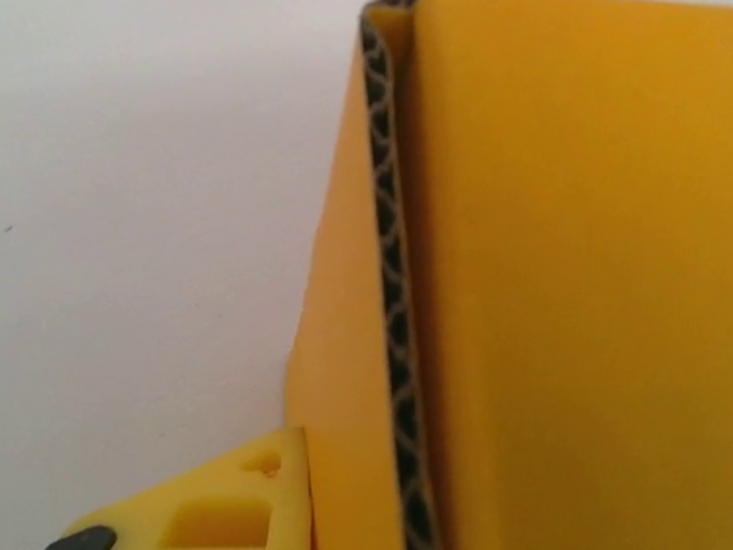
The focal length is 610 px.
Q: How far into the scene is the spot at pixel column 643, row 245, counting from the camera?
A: about 5.9 cm
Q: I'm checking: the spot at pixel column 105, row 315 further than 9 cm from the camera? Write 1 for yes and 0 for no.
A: 1
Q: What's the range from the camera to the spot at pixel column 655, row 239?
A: about 5.9 cm
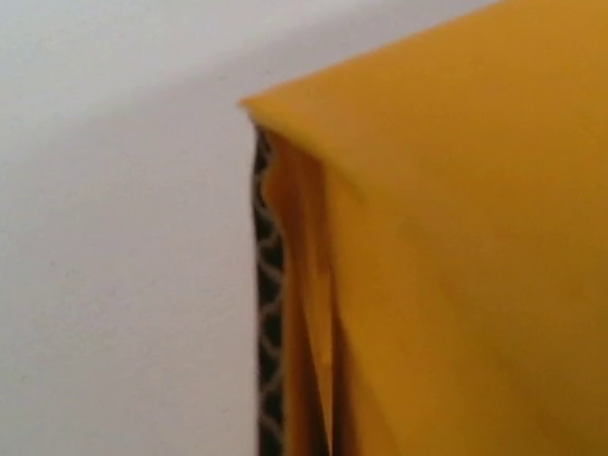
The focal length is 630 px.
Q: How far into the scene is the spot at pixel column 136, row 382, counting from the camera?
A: about 14.2 cm
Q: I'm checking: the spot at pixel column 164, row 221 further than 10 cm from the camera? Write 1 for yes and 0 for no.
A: 1
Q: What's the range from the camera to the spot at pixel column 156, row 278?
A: about 15.2 cm
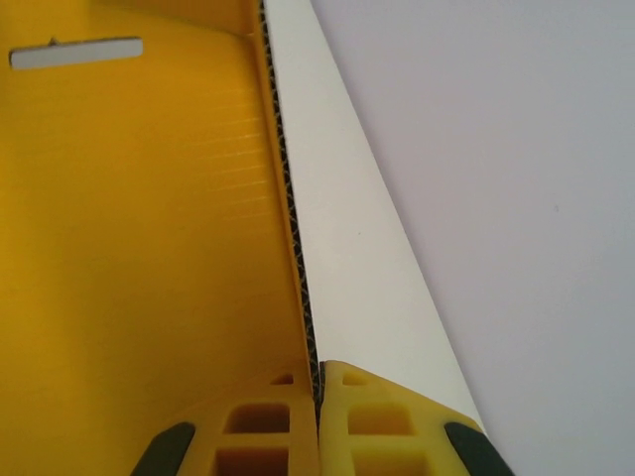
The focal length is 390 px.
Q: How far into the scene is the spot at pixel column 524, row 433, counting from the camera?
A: about 51.0 cm
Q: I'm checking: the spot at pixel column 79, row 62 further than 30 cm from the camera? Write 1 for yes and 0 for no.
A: 0
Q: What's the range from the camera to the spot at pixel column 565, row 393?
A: about 46.1 cm
